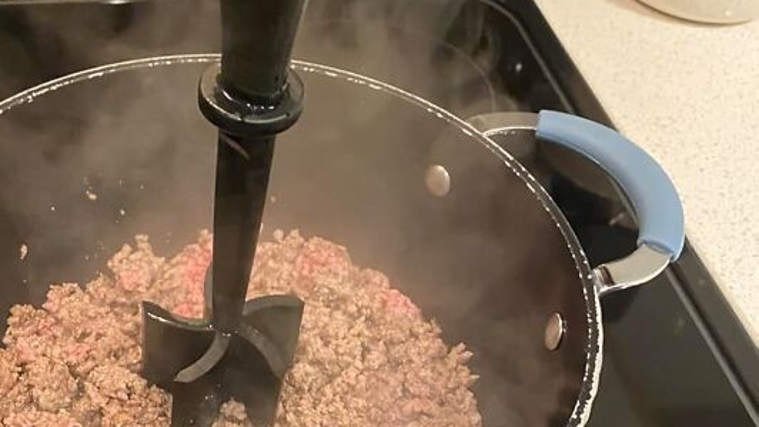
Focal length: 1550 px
**Question:** Note to self: check how much farther pixel (318, 170) is from the camera than the blue silicone handle grip seen at (625, 174). Measure in mm. Format: JSON
**Answer:** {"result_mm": 96}

**Question:** Along the viewing direction, how far away is pixel (298, 153)? Measure in mm. Format: JSON
**Answer:** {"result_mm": 679}

**Question:** Along the viewing direction, how far away is pixel (189, 419)? Measure in mm. Format: JSON
**Answer:** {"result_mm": 604}

**Question:** Say the depth of pixel (107, 307). Measure in mm. Format: JSON
**Answer:** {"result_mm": 664}

**Question:** For the log: distance between pixel (298, 153) and the blue silicone handle grip seen at (625, 174)? Measure in mm. Format: JSON
**Answer:** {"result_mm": 154}

**Question:** how far away is pixel (318, 170) from pixel (107, 307)
Measure in mm. Format: JSON
**Answer:** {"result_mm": 111}

